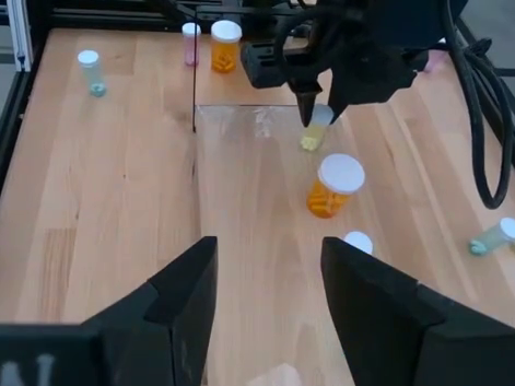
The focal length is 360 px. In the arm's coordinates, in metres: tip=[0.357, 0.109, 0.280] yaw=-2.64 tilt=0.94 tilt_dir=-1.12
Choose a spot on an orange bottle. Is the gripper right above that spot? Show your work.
Orange bottle: at (339, 182)
Going straight down, the gripper lands at: (228, 365)
Offset right in the picture ~ 0.104 m
Offset up in the picture ~ 0.158 m
Picture right, in the arm's axes = (cos(yaw), sin(yaw)) = (cos(-2.64), sin(-2.64)) = (-0.877, -0.481)
Picture up, in the arm's axes = (-sin(yaw), cos(yaw)) = (0.481, -0.877)
Move = offset right * picture right + offset up * picture up = 0.104 * (-0.877, -0.481) + 0.158 * (0.481, -0.877) = (-0.015, -0.189) m
Goal = tip + move = (0.357, 0.109) + (-0.015, -0.189) = (0.342, -0.080) m
Distance to move = sqrt((-0.015)**2 + (-0.189)**2) = 0.190 m
Lined up (within 0.02 m)? 0.190 >= 0.02, so no
